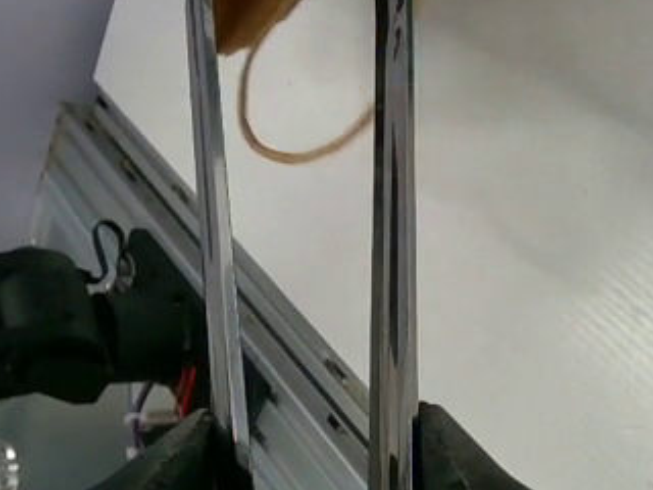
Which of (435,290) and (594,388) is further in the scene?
(435,290)

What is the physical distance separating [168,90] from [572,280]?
1.241 feet

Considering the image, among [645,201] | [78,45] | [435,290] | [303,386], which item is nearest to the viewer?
[645,201]

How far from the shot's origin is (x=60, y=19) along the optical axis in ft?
2.31

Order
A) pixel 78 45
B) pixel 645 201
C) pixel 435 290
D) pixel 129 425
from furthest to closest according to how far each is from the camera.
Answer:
pixel 78 45
pixel 129 425
pixel 435 290
pixel 645 201

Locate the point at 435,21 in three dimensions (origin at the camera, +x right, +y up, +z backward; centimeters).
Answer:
(5.4, 11.0, -41.1)

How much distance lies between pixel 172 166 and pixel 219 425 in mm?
494

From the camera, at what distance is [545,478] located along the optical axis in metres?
0.34

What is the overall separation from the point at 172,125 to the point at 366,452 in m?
0.30

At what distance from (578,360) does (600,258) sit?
0.04 meters

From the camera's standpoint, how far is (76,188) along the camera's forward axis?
0.73 m

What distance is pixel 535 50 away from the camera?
363mm

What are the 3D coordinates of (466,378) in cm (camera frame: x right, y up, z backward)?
(6.7, -6.5, -38.2)

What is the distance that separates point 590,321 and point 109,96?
1.623 ft

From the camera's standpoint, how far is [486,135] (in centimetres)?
38.2

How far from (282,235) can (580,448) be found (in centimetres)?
23.1

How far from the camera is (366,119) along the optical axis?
1.462 ft

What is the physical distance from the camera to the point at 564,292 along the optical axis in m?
0.34

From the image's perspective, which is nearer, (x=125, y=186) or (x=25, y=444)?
(x=125, y=186)

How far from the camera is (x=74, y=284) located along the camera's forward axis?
1.649ft

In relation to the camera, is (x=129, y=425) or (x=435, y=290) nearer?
(x=435, y=290)

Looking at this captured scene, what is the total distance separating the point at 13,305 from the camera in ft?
1.55

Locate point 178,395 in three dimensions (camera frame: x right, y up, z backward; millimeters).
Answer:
(-101, -103, -547)
